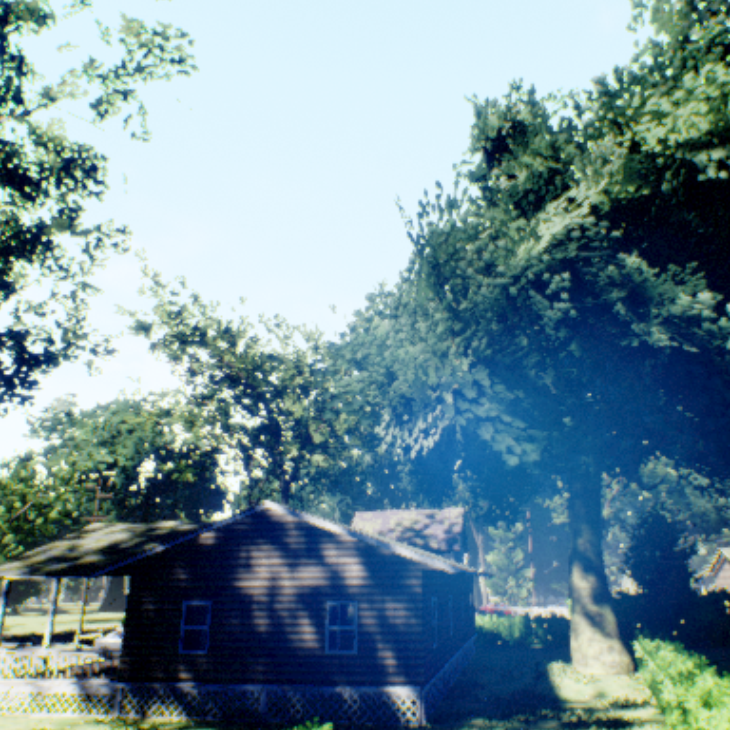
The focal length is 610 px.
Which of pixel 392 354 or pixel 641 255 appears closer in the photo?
pixel 641 255

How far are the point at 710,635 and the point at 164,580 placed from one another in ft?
113

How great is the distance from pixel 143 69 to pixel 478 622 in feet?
122

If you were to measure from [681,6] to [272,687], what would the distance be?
26528mm

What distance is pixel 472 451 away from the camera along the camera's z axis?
26696 mm

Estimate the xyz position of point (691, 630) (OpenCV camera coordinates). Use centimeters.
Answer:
(2094, 1703, 3696)

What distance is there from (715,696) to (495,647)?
104ft

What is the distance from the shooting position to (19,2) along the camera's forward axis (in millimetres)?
14179

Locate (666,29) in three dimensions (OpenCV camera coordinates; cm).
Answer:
(1068, -1177, 2104)

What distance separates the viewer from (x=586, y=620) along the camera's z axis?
25.0 m

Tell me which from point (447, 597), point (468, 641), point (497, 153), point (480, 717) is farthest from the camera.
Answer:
point (468, 641)

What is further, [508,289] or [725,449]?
[725,449]

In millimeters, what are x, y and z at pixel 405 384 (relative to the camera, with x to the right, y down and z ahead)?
(1797, 888, 25281)

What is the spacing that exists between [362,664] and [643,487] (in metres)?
11.4

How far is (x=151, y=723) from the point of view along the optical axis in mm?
19142

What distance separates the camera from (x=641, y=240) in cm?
1942

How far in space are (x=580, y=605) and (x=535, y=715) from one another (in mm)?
7893

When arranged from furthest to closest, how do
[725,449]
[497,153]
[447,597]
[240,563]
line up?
[497,153] > [447,597] > [725,449] > [240,563]

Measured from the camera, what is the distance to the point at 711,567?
178 ft

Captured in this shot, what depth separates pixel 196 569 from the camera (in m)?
21.0

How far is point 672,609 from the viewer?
3793cm

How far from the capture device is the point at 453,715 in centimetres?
1896
